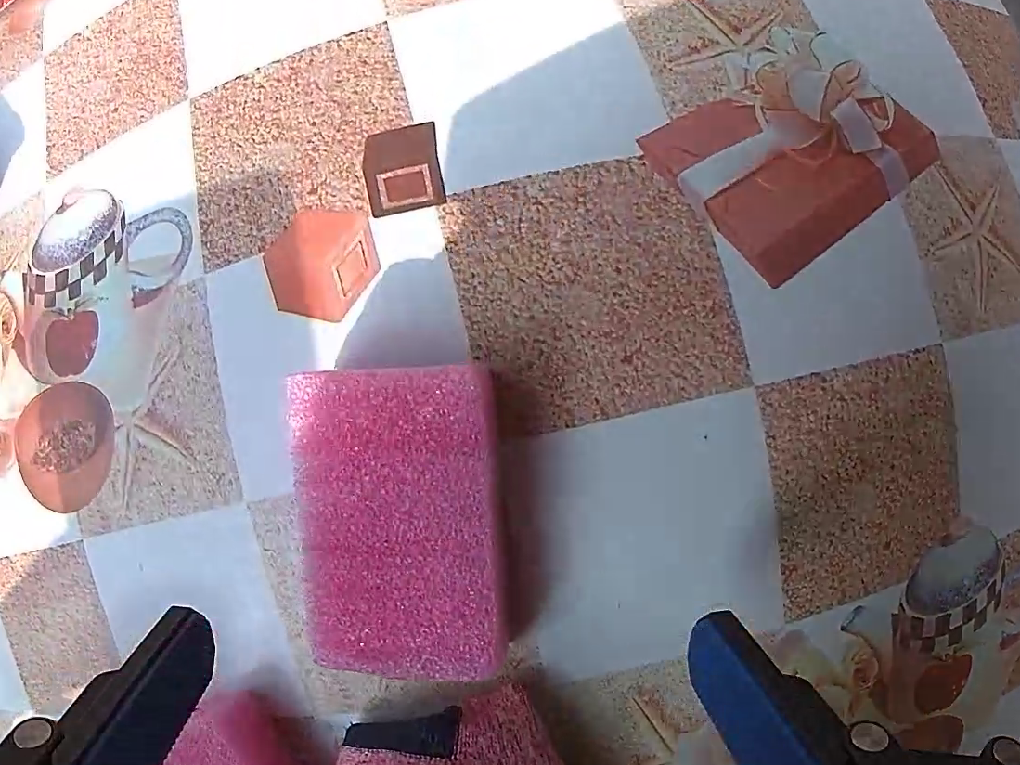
1. Which one is physically more compact, the sponge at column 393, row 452 or the box at column 320, row 264?
A: the box
B: the sponge
A
2. Given the box at column 320, row 264, is the sponge down or up from it in the picture?
A: up
B: down
B
3. Give the horizontal direction the box at column 320, row 264 has to move in to be centred in the image.
A: right
B: left
A
